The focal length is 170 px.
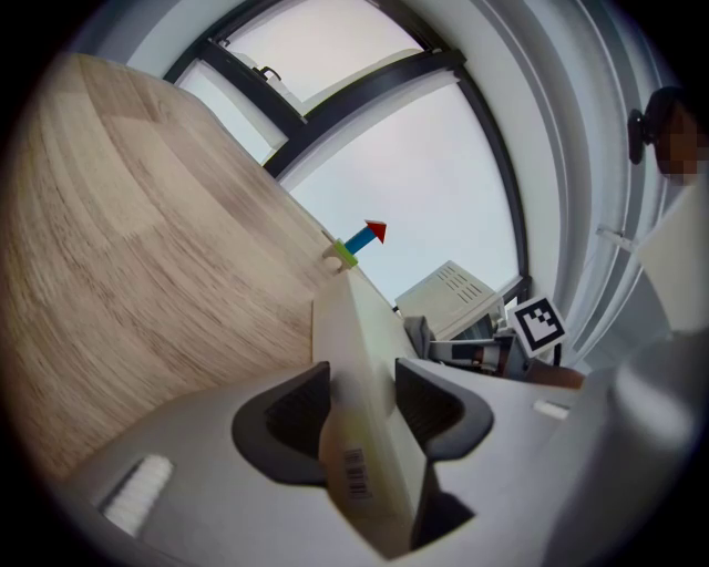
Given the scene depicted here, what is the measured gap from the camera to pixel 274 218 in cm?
24.1

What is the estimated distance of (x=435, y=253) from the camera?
947 millimetres

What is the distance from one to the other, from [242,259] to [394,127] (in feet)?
2.902

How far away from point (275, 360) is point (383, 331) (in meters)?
0.086

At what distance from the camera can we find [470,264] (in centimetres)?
102.4

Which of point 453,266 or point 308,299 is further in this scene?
point 453,266

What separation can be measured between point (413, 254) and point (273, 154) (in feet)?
2.797

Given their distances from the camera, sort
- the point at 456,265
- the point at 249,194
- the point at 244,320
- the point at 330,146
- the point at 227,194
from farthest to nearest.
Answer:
the point at 330,146 > the point at 456,265 > the point at 249,194 > the point at 227,194 > the point at 244,320

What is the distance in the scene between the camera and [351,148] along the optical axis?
0.639m

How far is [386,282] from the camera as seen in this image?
39.66 inches

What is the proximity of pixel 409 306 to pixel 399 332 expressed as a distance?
1.315 feet

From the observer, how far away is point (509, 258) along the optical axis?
3.466 feet

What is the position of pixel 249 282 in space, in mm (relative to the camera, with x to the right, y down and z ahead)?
(-91, 1, 128)

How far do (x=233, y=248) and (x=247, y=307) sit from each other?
0.203ft

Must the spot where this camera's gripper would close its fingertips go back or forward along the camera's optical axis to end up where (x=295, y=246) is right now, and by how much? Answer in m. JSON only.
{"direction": "forward", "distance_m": 0.138}

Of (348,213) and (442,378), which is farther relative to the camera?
(348,213)

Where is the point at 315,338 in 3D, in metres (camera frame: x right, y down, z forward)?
(-0.036, 0.048, 0.136)

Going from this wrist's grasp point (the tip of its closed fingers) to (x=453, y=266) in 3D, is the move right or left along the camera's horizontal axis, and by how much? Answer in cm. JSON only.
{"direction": "right", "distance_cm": 31.7}

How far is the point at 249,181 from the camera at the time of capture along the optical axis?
241 millimetres

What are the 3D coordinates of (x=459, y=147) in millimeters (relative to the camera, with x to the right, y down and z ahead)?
(538, -708, 656)

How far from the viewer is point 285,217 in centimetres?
28.2

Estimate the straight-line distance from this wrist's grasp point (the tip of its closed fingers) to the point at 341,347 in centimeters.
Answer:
2.1

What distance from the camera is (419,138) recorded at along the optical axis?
2.073 ft

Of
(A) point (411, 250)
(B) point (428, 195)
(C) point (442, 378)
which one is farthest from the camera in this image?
(A) point (411, 250)

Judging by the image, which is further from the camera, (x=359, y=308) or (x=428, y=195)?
(x=428, y=195)

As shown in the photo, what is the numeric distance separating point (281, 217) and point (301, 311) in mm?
193

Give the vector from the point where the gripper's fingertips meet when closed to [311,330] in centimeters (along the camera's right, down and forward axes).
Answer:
(-5.3, -0.5, 4.8)
